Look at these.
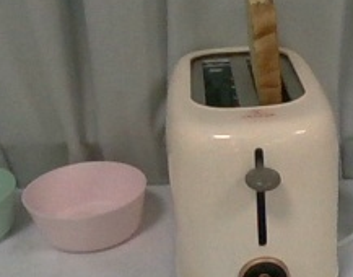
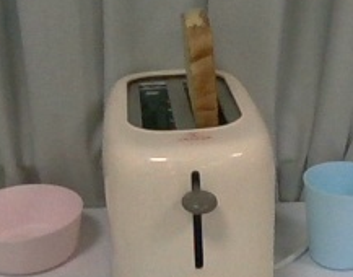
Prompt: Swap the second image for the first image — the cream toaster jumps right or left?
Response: Right.

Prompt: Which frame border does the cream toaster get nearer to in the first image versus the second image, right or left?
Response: Right.

